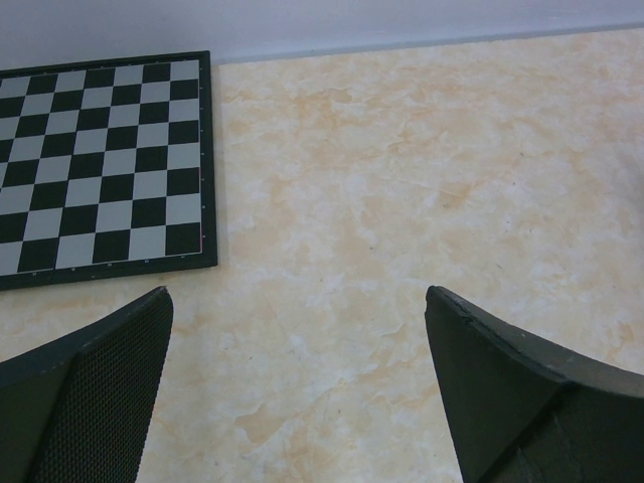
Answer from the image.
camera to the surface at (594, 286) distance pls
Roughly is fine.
44 cm.

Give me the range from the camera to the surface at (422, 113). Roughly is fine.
55 cm.

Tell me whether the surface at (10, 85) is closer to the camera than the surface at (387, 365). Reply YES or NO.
NO.

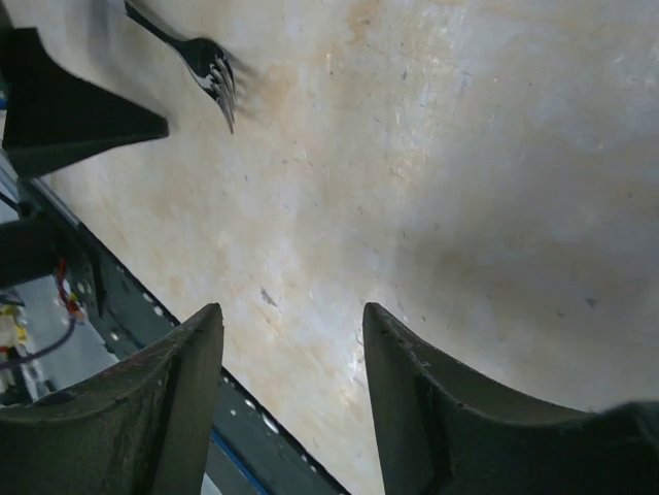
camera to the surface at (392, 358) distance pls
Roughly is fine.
10 cm.

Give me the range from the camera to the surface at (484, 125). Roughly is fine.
12 cm.

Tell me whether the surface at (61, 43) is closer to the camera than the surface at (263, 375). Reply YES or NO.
NO.

